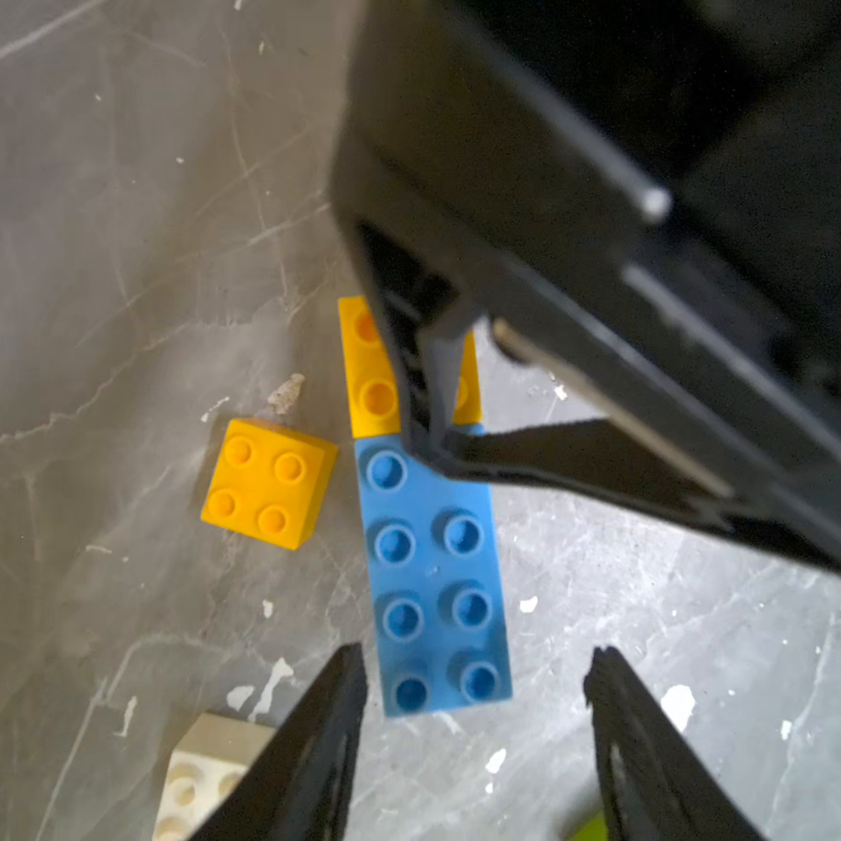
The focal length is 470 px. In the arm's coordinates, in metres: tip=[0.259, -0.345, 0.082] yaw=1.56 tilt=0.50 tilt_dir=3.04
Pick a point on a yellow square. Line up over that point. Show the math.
Yellow square: at (272, 474)
Spot straight below the gripper: (458, 564)
Offset right in the image ≈ -0.058 m
Offset up in the image ≈ 0.033 m
Image right, in the arm's axes = (cos(yaw), sin(yaw)) = (cos(1.56), sin(1.56)) = (0.011, 1.000)
Image up, in the arm's axes = (-sin(yaw), cos(yaw)) = (-1.000, 0.011)
Move = offset right × image right + offset up × image up = -0.058 × (0.011, 1.000) + 0.033 × (-1.000, 0.011) = (-0.034, -0.058) m
Target = tip + move = (0.259, -0.345) + (-0.034, -0.058) = (0.225, -0.403) m
Distance to move = √((-0.034)² + (-0.058)²) = 0.067 m
Lined up to begin with (within 0.02 m)? 0.067 ≥ 0.02, so no
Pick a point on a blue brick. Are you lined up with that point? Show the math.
Blue brick: at (435, 582)
Spot straight below the gripper: (458, 564)
Offset right in the image ≈ -0.007 m
Offset up in the image ≈ 0.013 m, ignoring height (the point only appears below the landing spot because of the viewpoint)
Image right, in the arm's axes = (cos(yaw), sin(yaw)) = (cos(1.56), sin(1.56)) = (0.011, 1.000)
Image up, in the arm's axes = (-sin(yaw), cos(yaw)) = (-1.000, 0.011)
Move = offset right × image right + offset up × image up = -0.007 × (0.011, 1.000) + 0.013 × (-1.000, 0.011) = (-0.013, -0.007) m
Target = tip + move = (0.259, -0.345) + (-0.013, -0.007) = (0.246, -0.352) m
Distance to move = √((-0.013)² + (-0.007)²) = 0.015 m
Lined up (within 0.02 m)? 0.015 < 0.02, so yes
